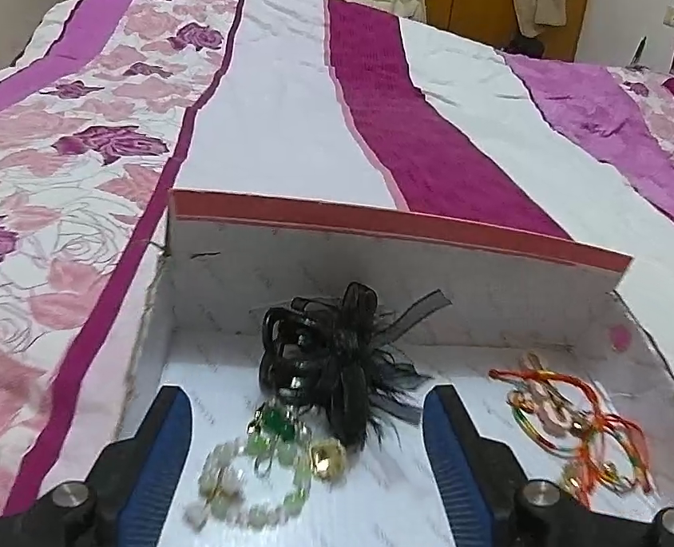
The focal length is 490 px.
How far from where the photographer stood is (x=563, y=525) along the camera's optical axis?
0.217 ft

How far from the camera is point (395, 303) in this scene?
27.2 cm

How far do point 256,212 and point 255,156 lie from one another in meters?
0.28

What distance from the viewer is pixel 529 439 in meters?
0.24

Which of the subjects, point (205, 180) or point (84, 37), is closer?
point (205, 180)

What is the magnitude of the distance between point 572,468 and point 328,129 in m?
0.48

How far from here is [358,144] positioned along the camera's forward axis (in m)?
0.56

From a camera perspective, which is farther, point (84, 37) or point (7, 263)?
point (84, 37)

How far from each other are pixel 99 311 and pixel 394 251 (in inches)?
6.51

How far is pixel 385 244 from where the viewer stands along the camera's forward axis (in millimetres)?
246

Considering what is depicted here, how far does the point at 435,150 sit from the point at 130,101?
39.5 centimetres

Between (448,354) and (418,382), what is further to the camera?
(448,354)

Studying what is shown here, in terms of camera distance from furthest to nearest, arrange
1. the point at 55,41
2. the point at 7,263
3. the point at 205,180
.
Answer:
1. the point at 55,41
2. the point at 205,180
3. the point at 7,263

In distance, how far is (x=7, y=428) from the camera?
184mm

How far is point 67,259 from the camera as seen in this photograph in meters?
0.28

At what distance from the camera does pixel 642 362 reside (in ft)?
0.83

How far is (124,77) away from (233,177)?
40.7cm

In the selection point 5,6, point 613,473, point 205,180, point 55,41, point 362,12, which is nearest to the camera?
point 613,473

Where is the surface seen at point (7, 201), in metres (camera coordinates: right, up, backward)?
(-0.259, 0.058, -0.322)

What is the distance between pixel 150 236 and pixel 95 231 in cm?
4.0

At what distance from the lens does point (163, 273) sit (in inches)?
8.88

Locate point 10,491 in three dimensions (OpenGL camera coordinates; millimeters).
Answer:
(-137, -94, -160)

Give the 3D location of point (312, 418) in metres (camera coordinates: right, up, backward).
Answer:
(-0.011, -0.069, -0.226)
